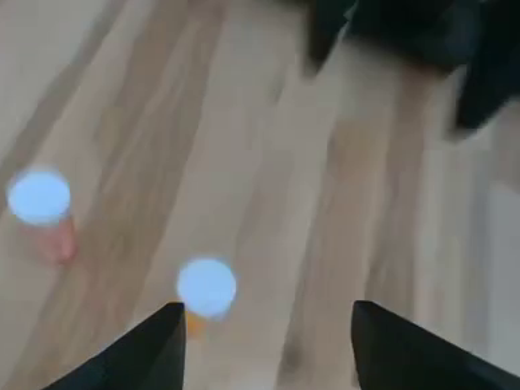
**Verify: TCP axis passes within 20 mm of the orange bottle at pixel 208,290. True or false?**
False

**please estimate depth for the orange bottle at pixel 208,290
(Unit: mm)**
189 mm

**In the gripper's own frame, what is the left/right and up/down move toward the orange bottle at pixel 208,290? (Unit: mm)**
Left: 12 mm, down: 30 mm

